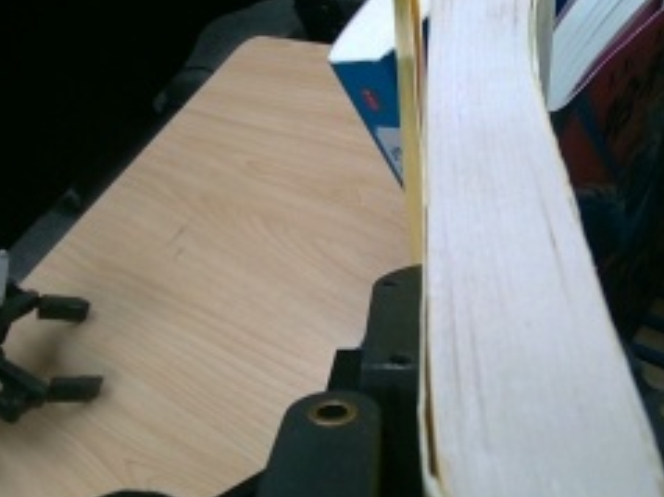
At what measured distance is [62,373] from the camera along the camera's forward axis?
575mm

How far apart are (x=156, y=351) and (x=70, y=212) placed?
1.435m

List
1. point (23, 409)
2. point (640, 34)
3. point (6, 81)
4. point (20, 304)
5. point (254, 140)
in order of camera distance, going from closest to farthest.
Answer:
point (640, 34) < point (23, 409) < point (20, 304) < point (254, 140) < point (6, 81)

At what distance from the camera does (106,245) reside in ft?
2.167

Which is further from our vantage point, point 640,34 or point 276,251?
point 276,251

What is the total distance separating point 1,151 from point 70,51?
0.977 feet

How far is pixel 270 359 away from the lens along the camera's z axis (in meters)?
0.483

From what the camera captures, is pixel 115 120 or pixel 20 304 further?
pixel 115 120

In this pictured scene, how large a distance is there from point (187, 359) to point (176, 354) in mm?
15

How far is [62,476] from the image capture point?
504 mm

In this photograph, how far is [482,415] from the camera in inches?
2.45

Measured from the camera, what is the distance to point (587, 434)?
60 mm

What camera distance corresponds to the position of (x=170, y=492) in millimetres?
451

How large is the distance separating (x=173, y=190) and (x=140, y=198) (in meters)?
0.042

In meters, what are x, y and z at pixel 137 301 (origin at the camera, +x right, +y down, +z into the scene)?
(-0.178, 0.050, 0.590)

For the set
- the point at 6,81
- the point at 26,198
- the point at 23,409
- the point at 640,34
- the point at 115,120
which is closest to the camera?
the point at 640,34

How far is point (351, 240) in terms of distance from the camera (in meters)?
0.522

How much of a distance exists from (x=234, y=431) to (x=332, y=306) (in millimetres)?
120

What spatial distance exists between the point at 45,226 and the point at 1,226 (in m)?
0.224

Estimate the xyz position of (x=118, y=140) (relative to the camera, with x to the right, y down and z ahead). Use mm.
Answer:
(-601, -307, 1844)

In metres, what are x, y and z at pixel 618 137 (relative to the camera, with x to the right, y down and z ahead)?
(0.111, -0.044, 0.223)

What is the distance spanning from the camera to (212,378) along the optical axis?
49.7 centimetres

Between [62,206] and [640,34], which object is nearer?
[640,34]
